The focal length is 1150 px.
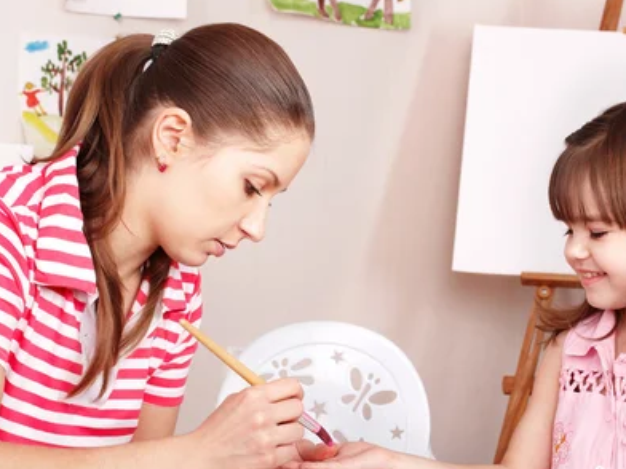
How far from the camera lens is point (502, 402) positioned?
10.1 feet

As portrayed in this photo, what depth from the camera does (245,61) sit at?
47.0 inches

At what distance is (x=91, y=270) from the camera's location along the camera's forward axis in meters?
1.21

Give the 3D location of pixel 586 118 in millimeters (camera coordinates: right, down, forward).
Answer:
(592, -250, 2481)

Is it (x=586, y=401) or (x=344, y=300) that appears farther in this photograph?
(x=344, y=300)

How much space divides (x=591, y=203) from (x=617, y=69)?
1.12m

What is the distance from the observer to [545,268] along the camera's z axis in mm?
2453

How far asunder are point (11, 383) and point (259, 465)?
0.31 m

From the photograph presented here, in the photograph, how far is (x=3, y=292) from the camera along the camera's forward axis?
3.73 ft

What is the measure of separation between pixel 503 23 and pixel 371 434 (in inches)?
60.6

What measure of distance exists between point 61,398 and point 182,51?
40 cm

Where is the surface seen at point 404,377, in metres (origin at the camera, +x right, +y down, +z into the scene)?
(0.14, 0.22, 1.74)

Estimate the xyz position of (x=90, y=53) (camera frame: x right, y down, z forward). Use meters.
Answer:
(-0.47, -0.38, 2.43)

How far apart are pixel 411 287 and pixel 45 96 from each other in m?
1.04

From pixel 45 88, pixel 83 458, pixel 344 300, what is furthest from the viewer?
pixel 344 300

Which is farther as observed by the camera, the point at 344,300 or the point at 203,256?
the point at 344,300

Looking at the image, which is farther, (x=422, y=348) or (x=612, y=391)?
(x=422, y=348)

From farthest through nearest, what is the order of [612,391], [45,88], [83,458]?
[45,88], [612,391], [83,458]

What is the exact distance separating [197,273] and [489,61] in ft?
4.26

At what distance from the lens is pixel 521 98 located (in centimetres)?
252

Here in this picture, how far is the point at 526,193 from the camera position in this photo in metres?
2.49

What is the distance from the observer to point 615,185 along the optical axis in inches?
56.6

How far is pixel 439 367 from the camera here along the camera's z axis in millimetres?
2957
